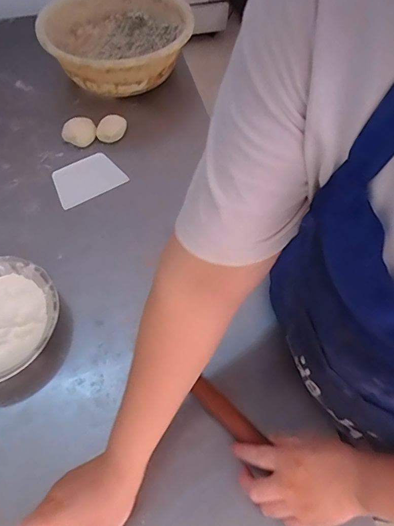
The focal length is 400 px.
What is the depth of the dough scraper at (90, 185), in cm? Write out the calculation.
Opposite edges: (61, 205), (126, 175)
Physical size ≈ 13.9 cm
Apparent size = √((126 - 61)² + (205 - 175)²) = 72 px
Depth = focal length · physical size / apparent size = 400 · 13.9 / 72 = 77.2 cm
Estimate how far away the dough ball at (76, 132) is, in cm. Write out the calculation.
Opposite edges: (61, 133), (96, 133)
Physical size ≈ 7.2 cm
Apparent size = 96 - 61 = 35 px
Depth = focal length · physical size / apparent size = 400 · 7.2 / 35 = 82.3 cm
